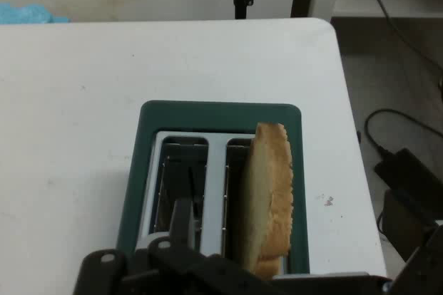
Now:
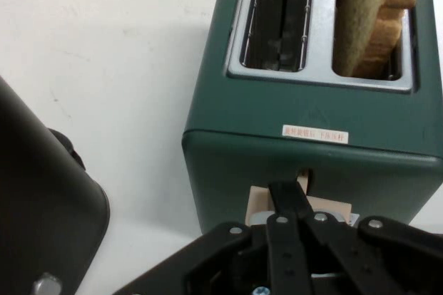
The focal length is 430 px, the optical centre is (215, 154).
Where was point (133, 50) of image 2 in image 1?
[59, 203]
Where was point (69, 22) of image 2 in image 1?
out of view
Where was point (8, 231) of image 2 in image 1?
out of view
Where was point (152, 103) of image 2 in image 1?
[79, 262]
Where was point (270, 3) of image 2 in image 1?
[180, 182]
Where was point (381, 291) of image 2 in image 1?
on the gripper
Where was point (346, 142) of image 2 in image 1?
out of view
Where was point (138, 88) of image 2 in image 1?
[65, 246]
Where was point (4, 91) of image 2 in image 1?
out of view
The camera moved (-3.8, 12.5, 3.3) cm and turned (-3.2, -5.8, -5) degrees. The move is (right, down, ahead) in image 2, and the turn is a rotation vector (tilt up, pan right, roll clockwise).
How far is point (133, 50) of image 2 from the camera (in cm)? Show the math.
In image 1: (59, 203)
Lens distortion: small
Without the rotation = (59, 203) rotated by (3.2, 5.8, 5) degrees = (105, 166)
Parallax in y = 166 - 50 = 116 px
Pixels from centre = 166 - 154 = 12 px
Depth = (focal length · move down - pixels from centre · move ahead) / parallax = (430 · 12.5 - 12 · 3.3) / 116 = (5375 - 39.6) / 116 = 5335.4 / 116 = 46.0 cm
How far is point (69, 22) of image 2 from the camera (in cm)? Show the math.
In image 1: out of view, so can't triangulate
Depth ≈ 49.1 cm
